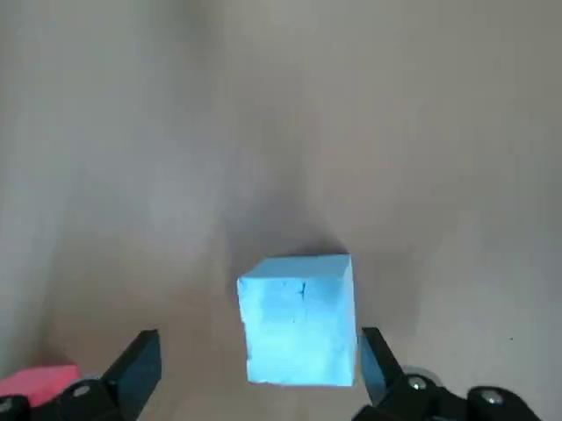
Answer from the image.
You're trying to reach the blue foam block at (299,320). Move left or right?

right

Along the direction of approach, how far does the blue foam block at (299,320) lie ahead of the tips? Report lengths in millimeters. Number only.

26

